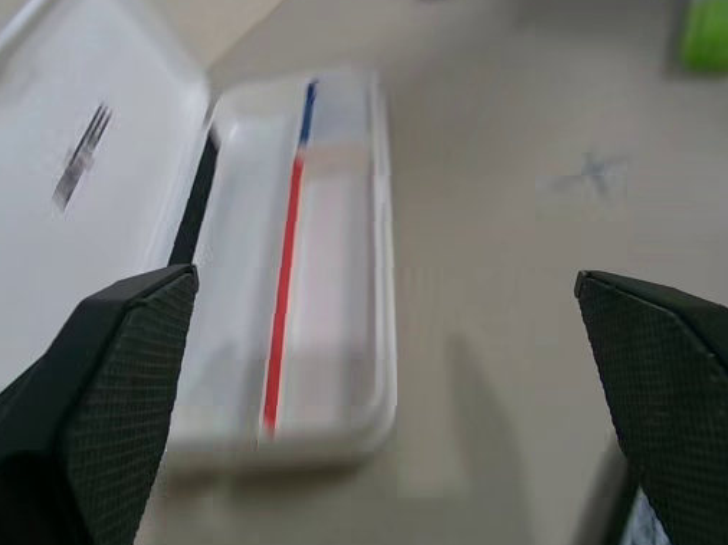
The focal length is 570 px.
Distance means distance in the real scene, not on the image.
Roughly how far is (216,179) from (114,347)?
20.0 cm

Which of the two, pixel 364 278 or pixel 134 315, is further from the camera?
pixel 364 278

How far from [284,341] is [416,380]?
5.2 cm

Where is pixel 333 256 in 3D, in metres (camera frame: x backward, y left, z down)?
(-0.223, 0.012, -0.006)

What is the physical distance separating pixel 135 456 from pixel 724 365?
0.07 meters

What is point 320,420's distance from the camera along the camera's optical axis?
181mm

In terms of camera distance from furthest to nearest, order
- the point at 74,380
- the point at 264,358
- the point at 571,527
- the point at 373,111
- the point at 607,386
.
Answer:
the point at 373,111
the point at 264,358
the point at 571,527
the point at 607,386
the point at 74,380

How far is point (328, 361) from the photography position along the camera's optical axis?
0.19 metres

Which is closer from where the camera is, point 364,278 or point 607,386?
point 607,386

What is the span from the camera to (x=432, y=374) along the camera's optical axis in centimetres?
18.1

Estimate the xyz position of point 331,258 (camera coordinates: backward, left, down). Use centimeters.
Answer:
(-22.2, 1.3, -0.6)

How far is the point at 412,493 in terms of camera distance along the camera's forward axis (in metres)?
0.16

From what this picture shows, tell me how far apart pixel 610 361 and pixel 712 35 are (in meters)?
0.21

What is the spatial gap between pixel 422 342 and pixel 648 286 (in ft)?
0.34

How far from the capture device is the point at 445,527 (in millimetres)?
154

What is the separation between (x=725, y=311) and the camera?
77 millimetres

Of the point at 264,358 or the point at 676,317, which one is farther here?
the point at 264,358

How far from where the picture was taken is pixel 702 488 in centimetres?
7.1

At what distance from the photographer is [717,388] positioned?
6.8 cm

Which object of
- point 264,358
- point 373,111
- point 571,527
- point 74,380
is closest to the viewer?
point 74,380

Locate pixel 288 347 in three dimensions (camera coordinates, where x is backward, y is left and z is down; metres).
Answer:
(-0.202, 0.027, 0.026)

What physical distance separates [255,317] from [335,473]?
0.07m

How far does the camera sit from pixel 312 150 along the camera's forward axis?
260 millimetres
